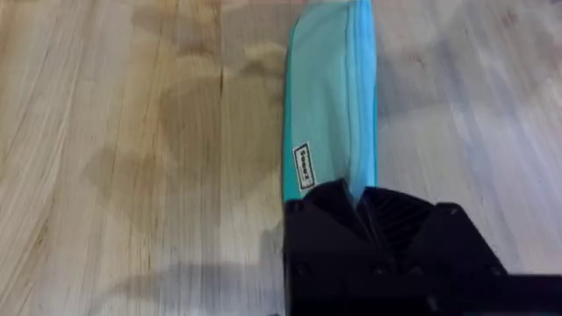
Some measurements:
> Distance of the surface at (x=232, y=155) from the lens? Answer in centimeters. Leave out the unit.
28.8
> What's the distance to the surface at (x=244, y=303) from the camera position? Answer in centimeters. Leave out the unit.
24.6
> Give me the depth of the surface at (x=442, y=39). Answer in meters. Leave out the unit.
0.347
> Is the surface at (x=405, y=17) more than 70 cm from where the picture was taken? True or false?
False.
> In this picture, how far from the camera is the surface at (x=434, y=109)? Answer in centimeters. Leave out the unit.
31.6
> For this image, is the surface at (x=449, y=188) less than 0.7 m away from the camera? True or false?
True.
